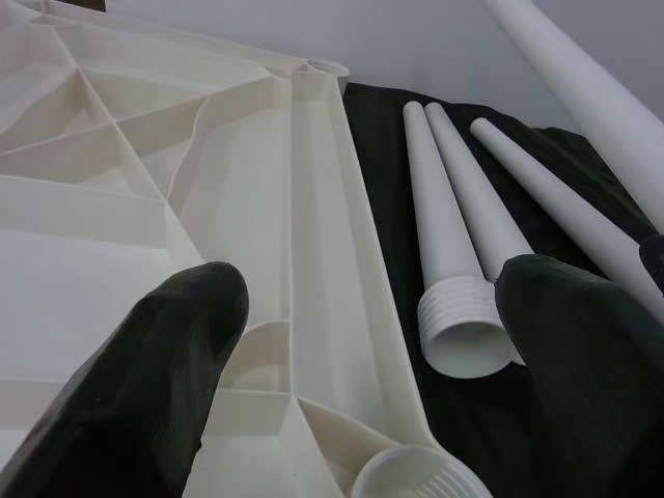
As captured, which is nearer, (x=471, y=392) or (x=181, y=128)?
(x=471, y=392)

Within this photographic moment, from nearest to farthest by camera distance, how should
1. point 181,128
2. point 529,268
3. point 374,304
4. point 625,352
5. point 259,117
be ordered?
point 625,352 → point 529,268 → point 374,304 → point 181,128 → point 259,117

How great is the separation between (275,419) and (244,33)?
1.502 feet

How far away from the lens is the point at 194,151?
10.92 inches

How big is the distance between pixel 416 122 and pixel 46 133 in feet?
1.09

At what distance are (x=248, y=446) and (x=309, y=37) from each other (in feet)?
1.54

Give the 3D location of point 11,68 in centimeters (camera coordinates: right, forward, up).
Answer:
(-23.8, 30.3, 13.5)

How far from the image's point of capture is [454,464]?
14.4 cm

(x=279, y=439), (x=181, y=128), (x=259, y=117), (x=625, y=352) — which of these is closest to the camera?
(x=625, y=352)

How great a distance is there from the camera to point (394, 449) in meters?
0.14

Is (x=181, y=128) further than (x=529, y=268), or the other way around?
(x=181, y=128)

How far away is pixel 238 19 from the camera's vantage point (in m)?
0.46

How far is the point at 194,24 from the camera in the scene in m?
0.46

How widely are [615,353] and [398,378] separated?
0.12 m

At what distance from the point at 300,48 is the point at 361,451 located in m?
0.47

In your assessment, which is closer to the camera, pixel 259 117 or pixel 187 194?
pixel 187 194

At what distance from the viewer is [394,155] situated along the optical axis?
39.7cm

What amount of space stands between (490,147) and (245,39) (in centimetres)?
30.6

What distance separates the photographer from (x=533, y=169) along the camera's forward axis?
40.4 cm

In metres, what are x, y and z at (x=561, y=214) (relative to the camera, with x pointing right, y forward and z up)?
(0.190, 0.352, 0.032)

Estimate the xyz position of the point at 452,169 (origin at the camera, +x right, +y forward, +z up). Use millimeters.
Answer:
(102, 369, 73)

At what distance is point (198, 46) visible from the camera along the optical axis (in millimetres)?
426

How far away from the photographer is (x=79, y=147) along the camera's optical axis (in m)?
0.24
